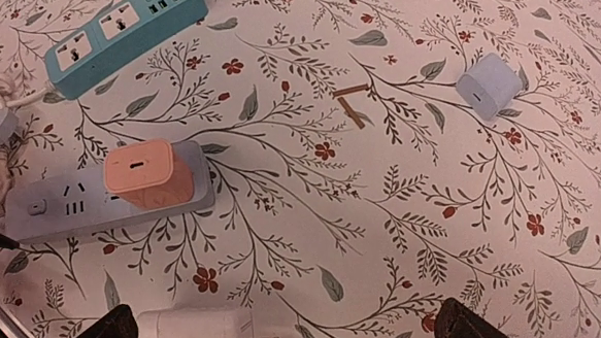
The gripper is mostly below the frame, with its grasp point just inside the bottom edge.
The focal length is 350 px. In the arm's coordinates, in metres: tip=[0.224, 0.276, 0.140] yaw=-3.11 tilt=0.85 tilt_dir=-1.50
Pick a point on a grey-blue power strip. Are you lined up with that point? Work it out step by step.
Grey-blue power strip: pixel (123, 32)
Going straight down, the gripper lands at: (296, 308)
Offset right in the image: about -0.140 m
Offset up in the image: about 0.212 m
Image right, in the arm's axes = (cos(yaw), sin(yaw)) = (cos(-3.11), sin(-3.11)) = (-1.000, -0.032)
Image up, in the arm's axes = (-sin(yaw), cos(yaw)) = (0.032, -1.000)
Move = offset right * image right + offset up * image up = -0.140 * (-1.000, -0.032) + 0.212 * (0.032, -1.000) = (0.147, -0.208) m
New position = tip + move = (0.224, 0.276) + (0.147, -0.208) = (0.371, 0.068) m
Length of the move = sqrt(0.147^2 + (-0.208)^2) = 0.255 m
Lined up (within 0.02 m)? 0.255 >= 0.02, so no
